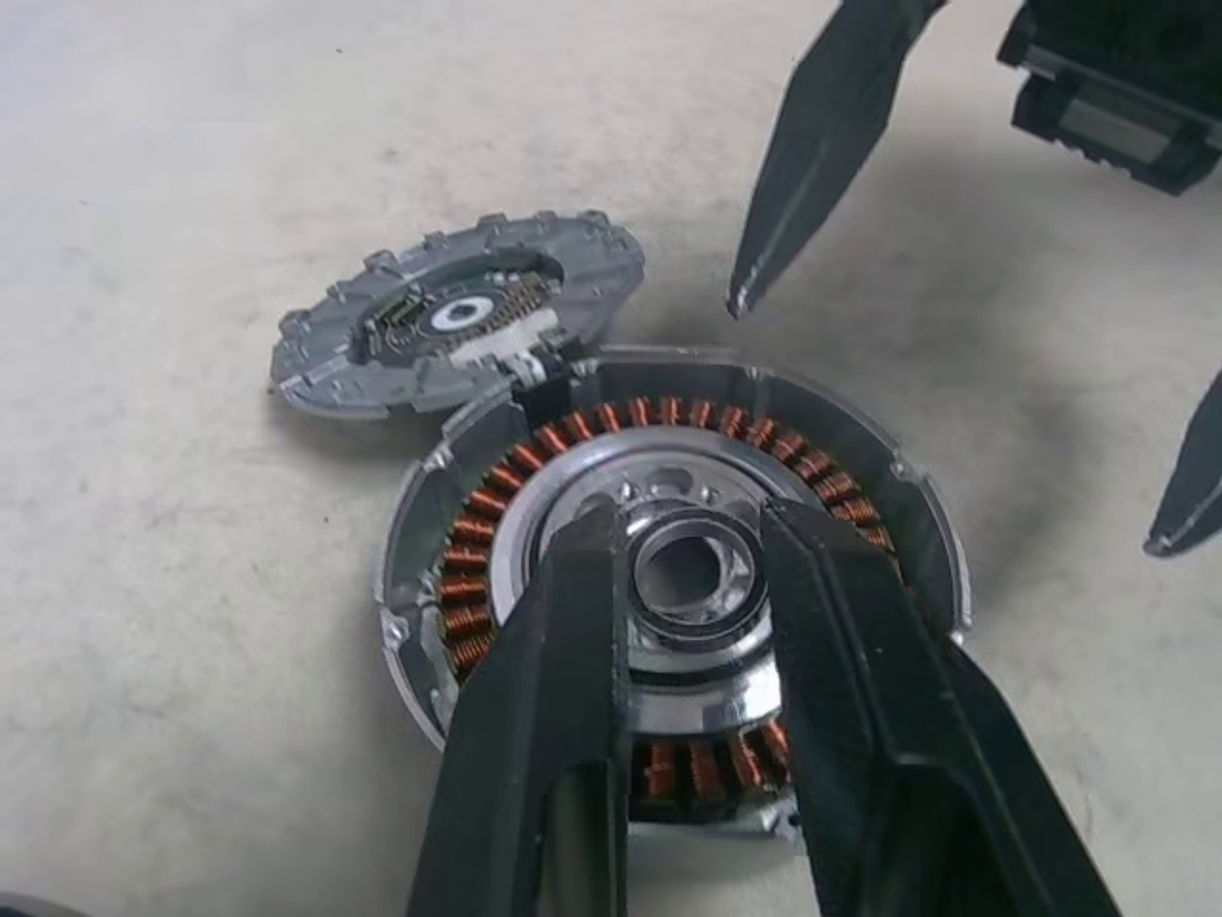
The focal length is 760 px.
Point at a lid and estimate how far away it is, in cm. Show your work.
Pixel: (478, 306)
Opposite edges: (272, 368), (643, 262)
Apparent size = √((643 - 272)² + (368 - 262)²) = 386 px
Physical size ≈ 8.3 cm
Distance = focal length × physical size / apparent size = 760 × 8.3 / 386 = 16.3 cm
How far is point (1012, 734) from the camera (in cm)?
6.2
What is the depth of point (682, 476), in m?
0.126
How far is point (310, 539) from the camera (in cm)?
14.2
